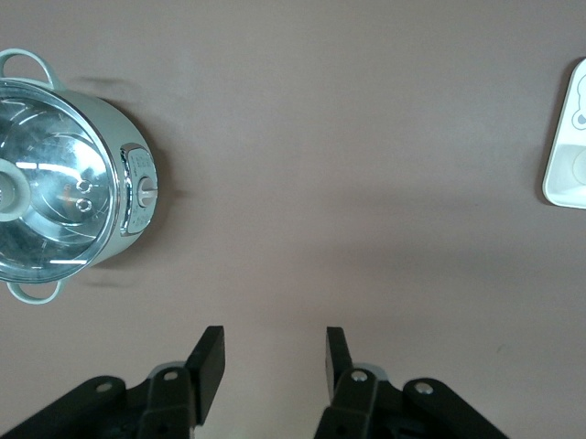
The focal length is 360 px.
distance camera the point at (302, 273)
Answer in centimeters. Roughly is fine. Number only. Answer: 58
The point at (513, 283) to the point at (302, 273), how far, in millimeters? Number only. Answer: 348
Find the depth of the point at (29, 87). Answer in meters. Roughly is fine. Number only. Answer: 0.40
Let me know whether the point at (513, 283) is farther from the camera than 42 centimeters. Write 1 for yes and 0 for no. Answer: 1
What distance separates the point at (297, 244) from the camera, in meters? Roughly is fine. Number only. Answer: 0.57
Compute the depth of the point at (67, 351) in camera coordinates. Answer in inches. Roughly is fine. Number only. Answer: 24
